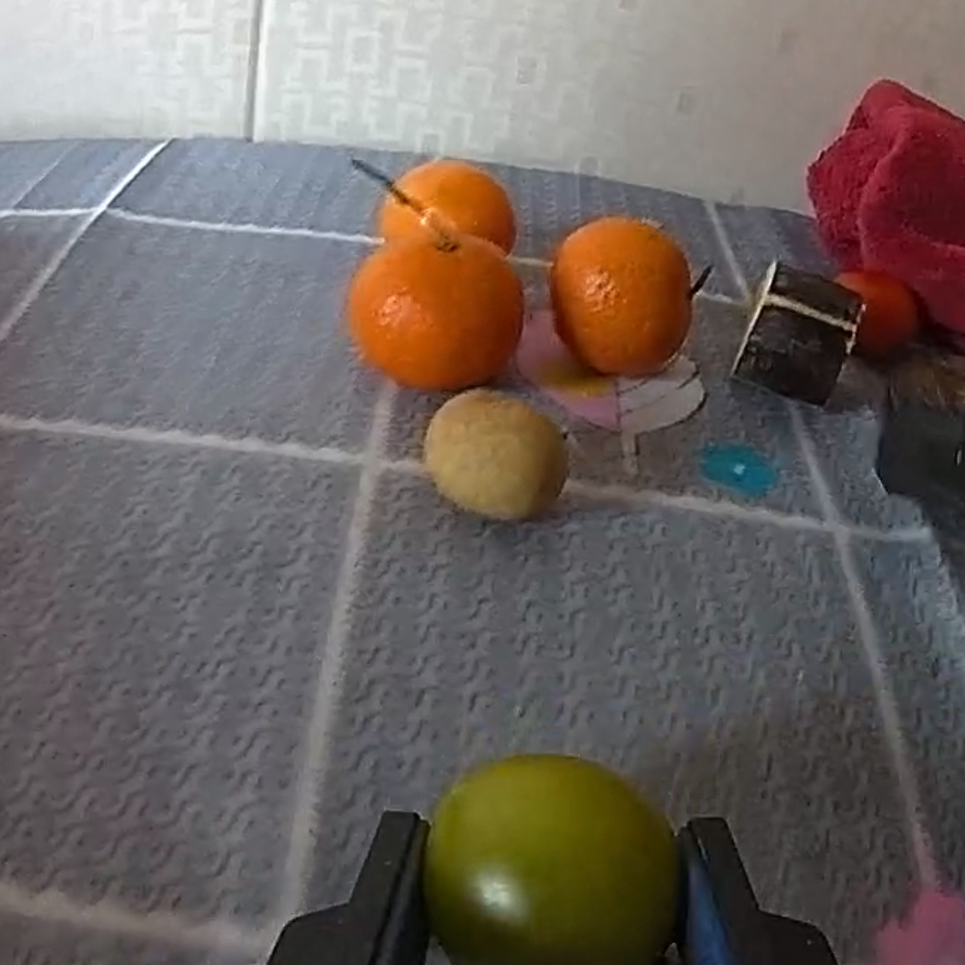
Which fits the blank to make this true, closer to or farther from: 'the small yellowish fruit @ column 494, row 454 is ___ the camera than the round green fruit @ column 552, row 875'?
farther from
Pushing a blind up over this picture from the bottom, which disappears first: the small yellowish fruit @ column 494, row 454 or the round green fruit @ column 552, row 875?
the round green fruit
Using screen coordinates where y increases downward, is the dy needed to move a cursor from the small yellowish fruit @ column 494, row 454 to the round green fruit @ column 552, row 875 negative or positive?
positive
